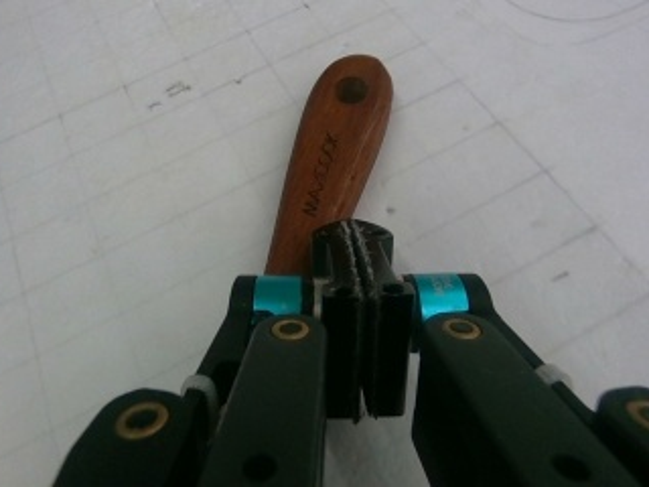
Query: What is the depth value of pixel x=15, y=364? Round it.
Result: about 11 centimetres
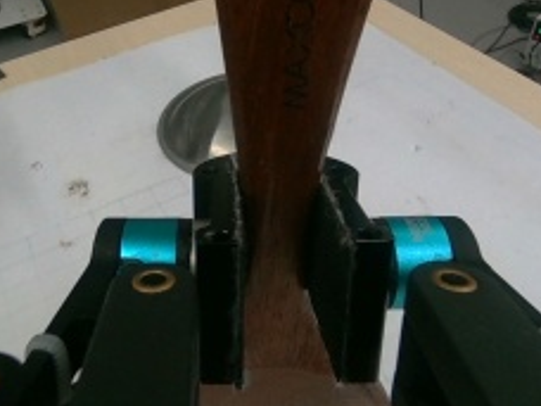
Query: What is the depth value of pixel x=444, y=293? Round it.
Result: about 7 centimetres
